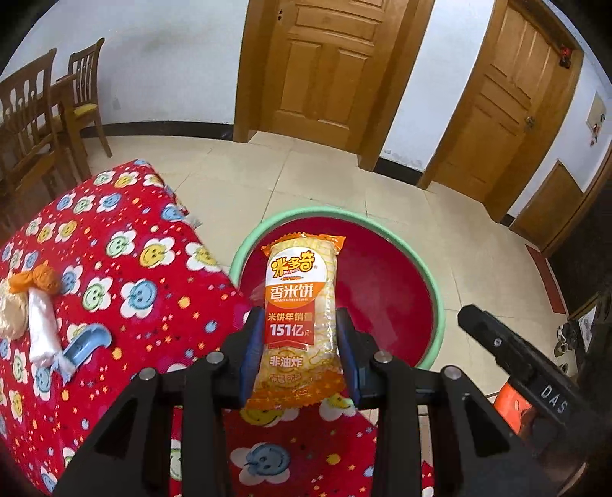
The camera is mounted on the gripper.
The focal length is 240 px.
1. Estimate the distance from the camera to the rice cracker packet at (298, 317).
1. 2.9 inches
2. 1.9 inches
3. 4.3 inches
3
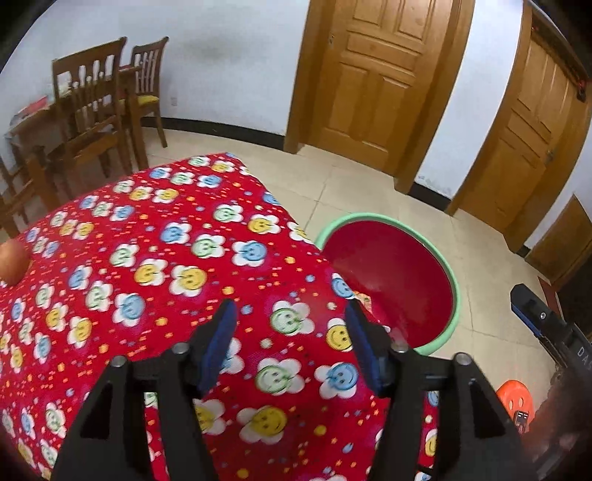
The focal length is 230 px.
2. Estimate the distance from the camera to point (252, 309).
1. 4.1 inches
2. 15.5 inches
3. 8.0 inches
3
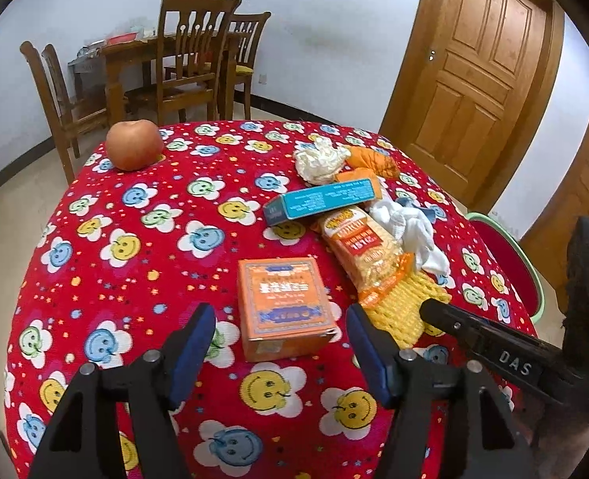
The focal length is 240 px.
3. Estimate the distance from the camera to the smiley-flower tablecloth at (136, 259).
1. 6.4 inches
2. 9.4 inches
1
